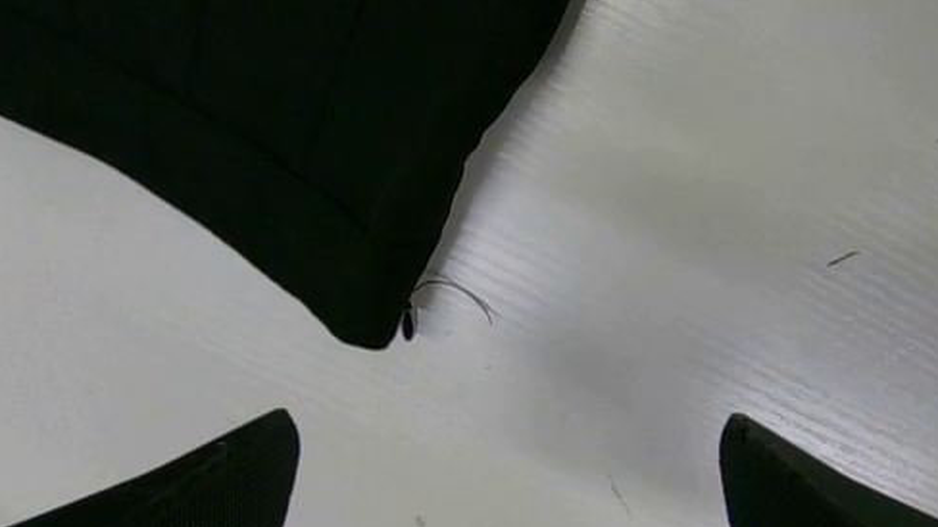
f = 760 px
Seen in this image, does the black garment at column 285, row 49 lie right or left of the gripper?
left

If we drive the gripper forward 0.2 m, do the fingertips go past the point where they'd be even with the black garment at column 285, row 49?
Yes

